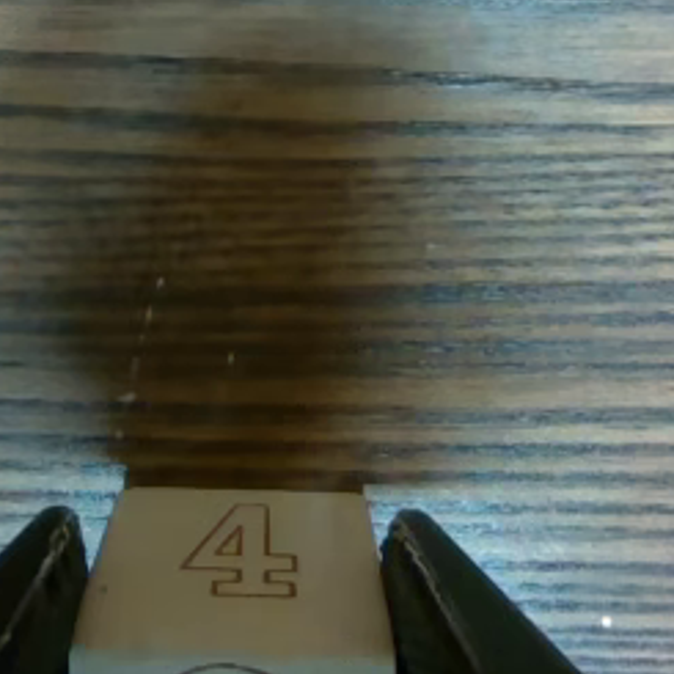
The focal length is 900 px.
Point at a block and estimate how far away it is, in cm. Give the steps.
Pixel: (235, 631)
Edge pixels: (81, 609), (383, 609)
Apparent size = 383 - 81 = 302 px
True size ≈ 2.9 cm
Distance from the camera = focal length × true size / apparent size = 900 × 2.9 / 302 = 8.6 cm
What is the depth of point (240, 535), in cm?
9.5
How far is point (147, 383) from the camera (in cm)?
10.8
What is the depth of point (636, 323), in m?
0.103
